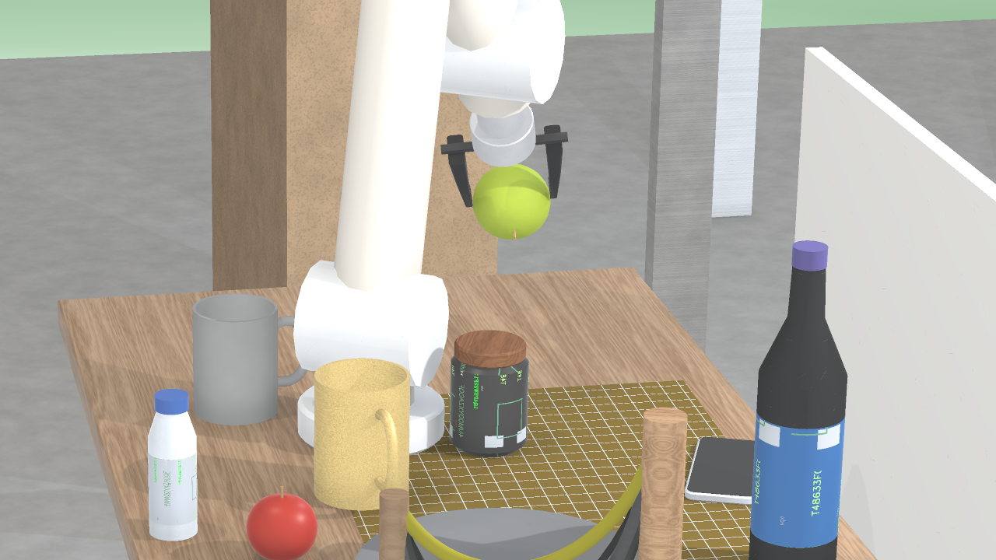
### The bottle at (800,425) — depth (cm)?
265

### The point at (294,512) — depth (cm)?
271

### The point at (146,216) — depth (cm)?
614

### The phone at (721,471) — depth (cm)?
293

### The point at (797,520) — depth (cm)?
268

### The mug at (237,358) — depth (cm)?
301

